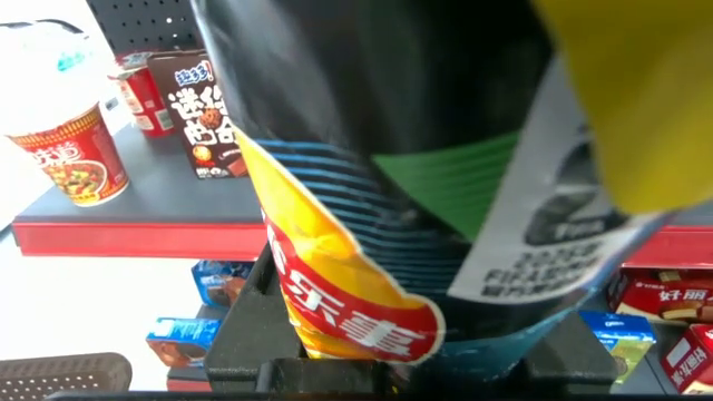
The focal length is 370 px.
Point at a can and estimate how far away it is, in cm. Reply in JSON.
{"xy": [132, 77], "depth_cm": 47.4}
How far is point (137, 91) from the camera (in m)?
0.48
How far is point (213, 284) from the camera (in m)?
0.69
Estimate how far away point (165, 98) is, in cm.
38.3
